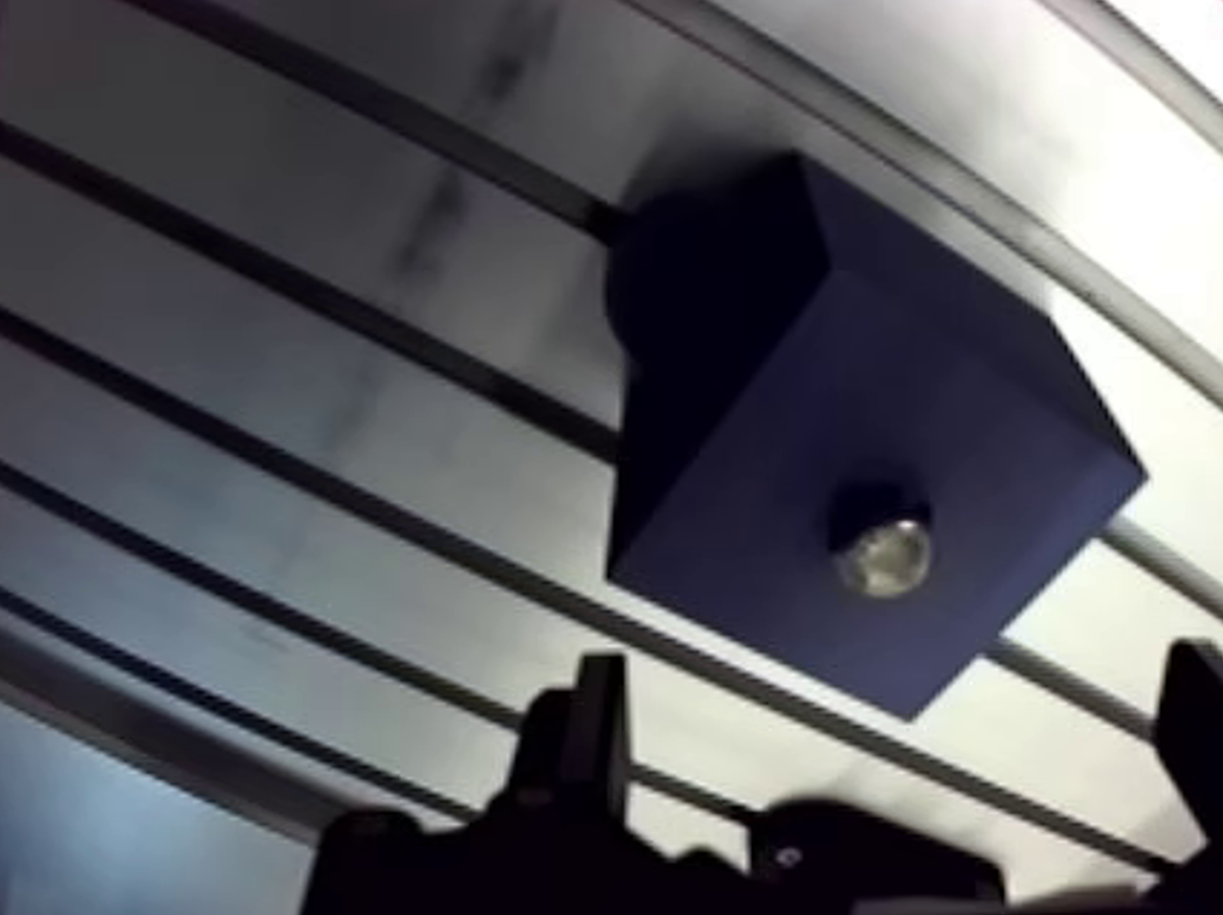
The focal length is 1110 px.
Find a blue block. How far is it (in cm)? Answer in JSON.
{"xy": [787, 369], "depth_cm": 18.2}
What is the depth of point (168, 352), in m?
0.25
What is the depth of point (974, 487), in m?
0.20
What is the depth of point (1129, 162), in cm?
22.7
